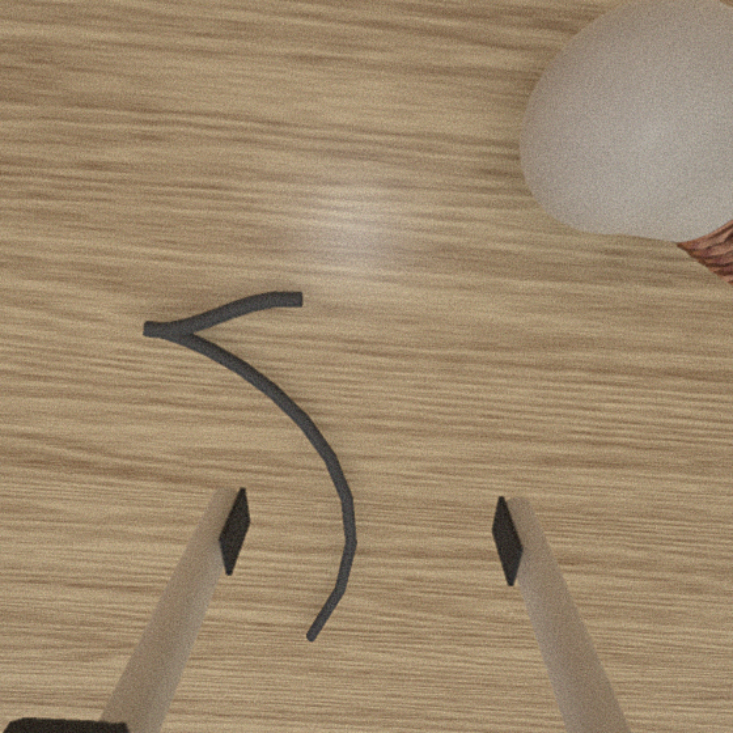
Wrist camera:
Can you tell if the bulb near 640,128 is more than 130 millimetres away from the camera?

no

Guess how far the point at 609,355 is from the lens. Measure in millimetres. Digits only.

152

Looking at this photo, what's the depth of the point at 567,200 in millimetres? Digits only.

97

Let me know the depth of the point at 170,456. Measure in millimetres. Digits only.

172

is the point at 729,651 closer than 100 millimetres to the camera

no

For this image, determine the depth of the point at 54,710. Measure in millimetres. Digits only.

255

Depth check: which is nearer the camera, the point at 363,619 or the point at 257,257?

point at 257,257

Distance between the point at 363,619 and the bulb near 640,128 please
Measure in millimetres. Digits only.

232

